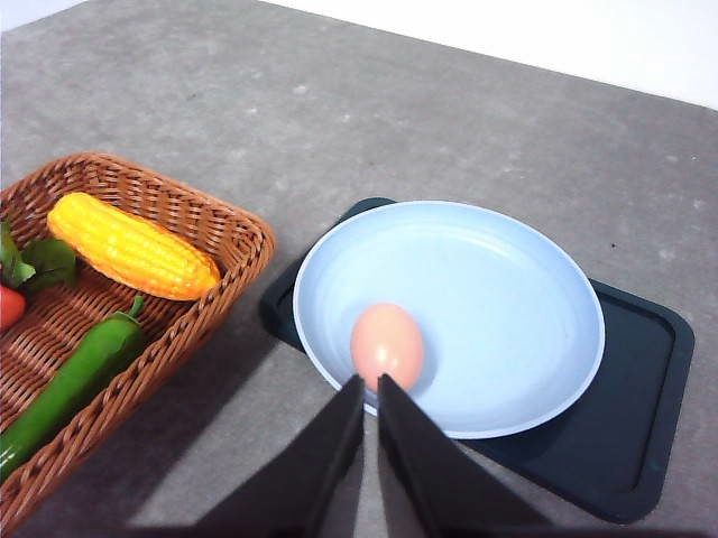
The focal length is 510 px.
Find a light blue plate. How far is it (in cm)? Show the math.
Location: (505, 308)
Edge pixels: (307, 254), (594, 375)
Size in pixels = √((594 − 307)² + (375 − 254)²) = 311 px
Physical size ≈ 19.4 cm
Distance = focal length × physical size ÷ size in pixels = 510 × 19.4 ÷ 311 = 31.8 cm
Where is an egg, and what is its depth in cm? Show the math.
Location: (387, 346)
Edge pixels: (351, 348), (422, 345)
Size in pixels = √((422 − 351)² + (348 − 345)²) = 71 px
Physical size ≈ 4.1 cm
Distance = focal length × physical size ÷ size in pixels = 510 × 4.1 ÷ 71 = 29.5 cm
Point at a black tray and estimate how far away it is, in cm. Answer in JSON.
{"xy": [601, 454], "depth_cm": 28.8}
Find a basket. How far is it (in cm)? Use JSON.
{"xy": [228, 232], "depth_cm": 34.4}
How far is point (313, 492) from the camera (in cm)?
7.3
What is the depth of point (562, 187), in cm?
46.5
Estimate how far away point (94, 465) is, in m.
0.28
